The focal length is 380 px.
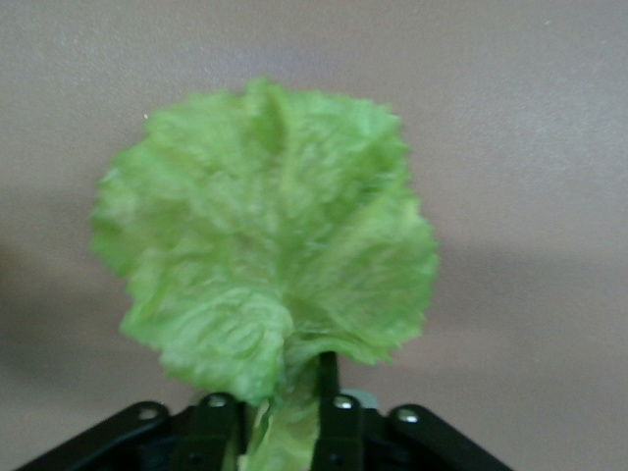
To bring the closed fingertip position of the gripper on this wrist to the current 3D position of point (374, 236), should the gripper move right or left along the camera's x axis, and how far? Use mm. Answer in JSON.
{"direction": "right", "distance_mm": 31}

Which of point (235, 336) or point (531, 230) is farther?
point (531, 230)

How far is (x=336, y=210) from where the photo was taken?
132mm

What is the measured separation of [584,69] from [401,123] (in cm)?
7.5

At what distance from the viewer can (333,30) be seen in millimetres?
140

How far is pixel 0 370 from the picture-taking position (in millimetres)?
156

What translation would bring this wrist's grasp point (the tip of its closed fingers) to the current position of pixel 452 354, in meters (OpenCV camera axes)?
(0.070, -0.009, 0.000)

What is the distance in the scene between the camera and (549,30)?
0.144 metres

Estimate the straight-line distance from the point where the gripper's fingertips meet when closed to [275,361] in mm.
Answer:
39

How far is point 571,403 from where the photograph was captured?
0.171 meters

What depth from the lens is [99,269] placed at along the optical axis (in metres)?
0.151

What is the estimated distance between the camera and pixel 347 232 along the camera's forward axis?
0.132 m

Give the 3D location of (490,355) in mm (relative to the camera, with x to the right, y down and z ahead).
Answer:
(76, 52, 165)

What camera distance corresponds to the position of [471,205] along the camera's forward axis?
0.154 m

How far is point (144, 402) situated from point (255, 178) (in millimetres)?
79

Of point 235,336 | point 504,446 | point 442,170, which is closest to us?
point 235,336

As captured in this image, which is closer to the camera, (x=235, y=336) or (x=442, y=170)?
(x=235, y=336)

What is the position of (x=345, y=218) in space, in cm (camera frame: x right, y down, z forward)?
(1.0, -0.7, 13.2)

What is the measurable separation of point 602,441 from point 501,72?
17.2 cm

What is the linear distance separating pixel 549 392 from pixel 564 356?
0.060 feet

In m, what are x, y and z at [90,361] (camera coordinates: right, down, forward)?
(-0.094, 0.052, 0.157)

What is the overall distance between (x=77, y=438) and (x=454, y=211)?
0.146 meters

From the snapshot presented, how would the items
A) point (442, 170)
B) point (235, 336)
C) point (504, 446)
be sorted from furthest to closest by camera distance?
1. point (504, 446)
2. point (442, 170)
3. point (235, 336)

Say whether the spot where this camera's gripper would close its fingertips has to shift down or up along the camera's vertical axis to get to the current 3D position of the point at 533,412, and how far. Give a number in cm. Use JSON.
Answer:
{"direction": "down", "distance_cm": 2.0}

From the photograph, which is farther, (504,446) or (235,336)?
(504,446)

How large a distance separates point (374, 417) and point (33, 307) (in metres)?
0.139

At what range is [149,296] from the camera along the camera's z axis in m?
0.130
